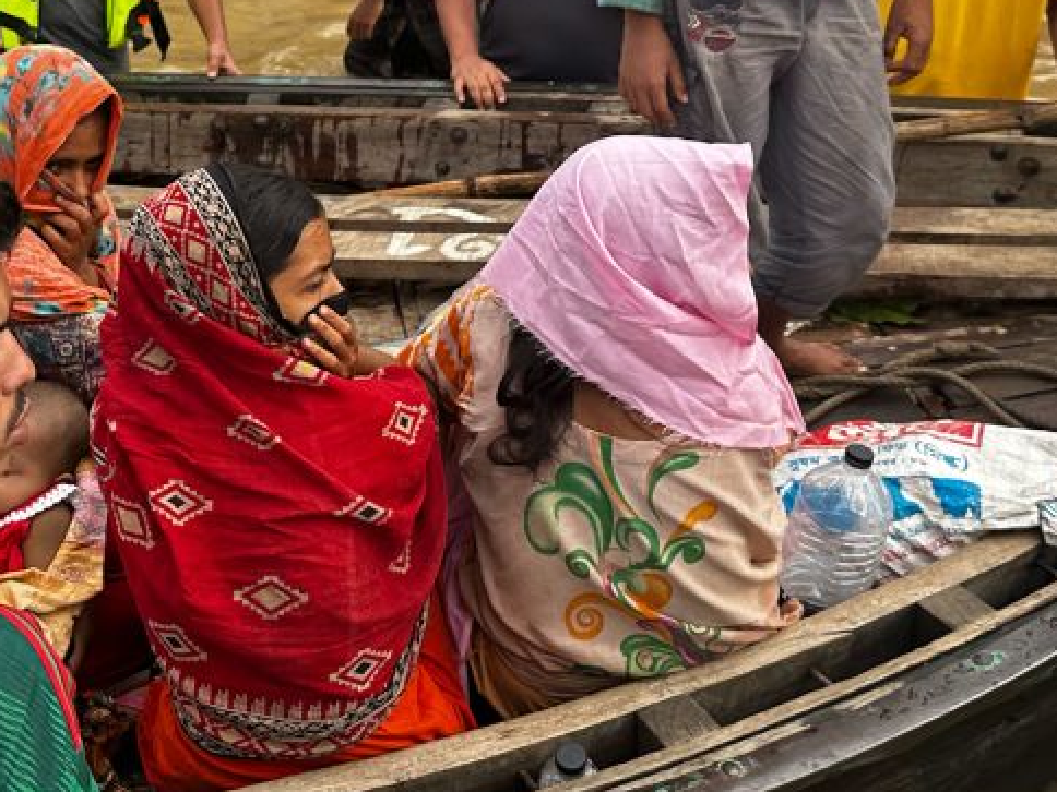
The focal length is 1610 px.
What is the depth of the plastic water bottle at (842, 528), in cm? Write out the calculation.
Edges: (850, 442), (825, 609)
True size ≈ 29.2 cm
Size in the image = √((850 − 825)² + (609 − 442)²) = 169 px
Depth = focal length × true size ÷ size in the image = 1610 × 29.2 ÷ 169 = 278.2 cm
